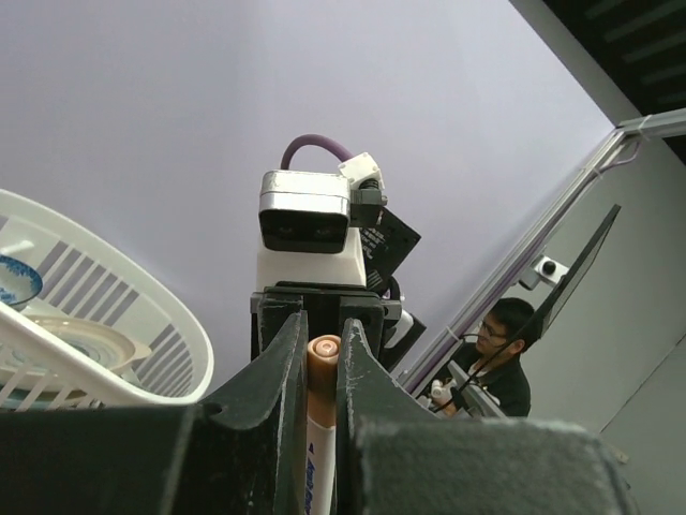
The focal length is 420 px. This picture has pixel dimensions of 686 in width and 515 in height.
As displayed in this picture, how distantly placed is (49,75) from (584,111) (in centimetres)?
83.6

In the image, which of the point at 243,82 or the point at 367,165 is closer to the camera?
the point at 367,165

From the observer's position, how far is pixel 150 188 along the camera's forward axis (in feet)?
2.255

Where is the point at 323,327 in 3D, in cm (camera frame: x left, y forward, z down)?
(1.3, 21.1, 3.4)

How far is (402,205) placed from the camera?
2.322ft

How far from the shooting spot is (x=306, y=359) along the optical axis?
0.406 feet

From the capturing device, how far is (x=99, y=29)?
0.640m

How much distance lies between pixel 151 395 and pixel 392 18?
626 millimetres

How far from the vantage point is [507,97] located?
0.646 metres

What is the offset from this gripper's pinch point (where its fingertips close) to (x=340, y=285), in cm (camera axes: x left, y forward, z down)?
(-0.3, 7.1, -1.1)

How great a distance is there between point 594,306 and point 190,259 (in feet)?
6.773

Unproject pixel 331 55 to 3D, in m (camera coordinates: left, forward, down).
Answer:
(0.029, 0.661, -0.327)

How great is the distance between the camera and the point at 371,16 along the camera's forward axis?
0.651m

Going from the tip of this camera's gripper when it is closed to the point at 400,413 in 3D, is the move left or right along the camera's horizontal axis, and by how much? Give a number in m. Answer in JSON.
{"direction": "right", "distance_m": 0.017}

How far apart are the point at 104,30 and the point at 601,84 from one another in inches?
53.45

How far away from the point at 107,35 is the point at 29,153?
22.5cm

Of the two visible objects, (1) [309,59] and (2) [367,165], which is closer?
(2) [367,165]

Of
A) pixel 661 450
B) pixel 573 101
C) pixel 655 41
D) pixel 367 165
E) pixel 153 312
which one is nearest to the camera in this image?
pixel 661 450

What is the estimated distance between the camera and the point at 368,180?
214 mm

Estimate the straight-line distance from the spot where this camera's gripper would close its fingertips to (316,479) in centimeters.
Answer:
5.6

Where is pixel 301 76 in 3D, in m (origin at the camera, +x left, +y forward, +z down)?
(0.077, 0.665, -0.294)

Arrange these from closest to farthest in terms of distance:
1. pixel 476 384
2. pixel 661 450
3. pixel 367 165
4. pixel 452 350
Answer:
pixel 661 450
pixel 367 165
pixel 452 350
pixel 476 384

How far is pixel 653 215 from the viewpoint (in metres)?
2.029

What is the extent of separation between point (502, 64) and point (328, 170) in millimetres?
308

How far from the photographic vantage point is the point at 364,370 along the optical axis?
9.7 cm

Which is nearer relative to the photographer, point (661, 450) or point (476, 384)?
point (661, 450)

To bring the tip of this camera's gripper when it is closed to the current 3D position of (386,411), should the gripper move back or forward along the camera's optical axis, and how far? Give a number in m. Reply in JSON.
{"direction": "back", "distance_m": 0.075}
